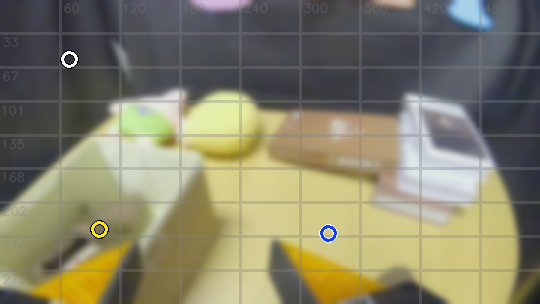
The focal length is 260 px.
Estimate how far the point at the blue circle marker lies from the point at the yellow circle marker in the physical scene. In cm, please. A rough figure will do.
Straight-line distance, the point at the yellow circle marker to the point at the blue circle marker: 35 cm.
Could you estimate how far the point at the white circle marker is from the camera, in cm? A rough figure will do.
From the lens, the point at the white circle marker is about 65 cm away.
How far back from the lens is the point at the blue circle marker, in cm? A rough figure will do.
The z-distance from the camera to the point at the blue circle marker is 40 cm.
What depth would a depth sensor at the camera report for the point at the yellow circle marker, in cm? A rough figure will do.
From where the picture was taken, the point at the yellow circle marker is about 30 cm away.
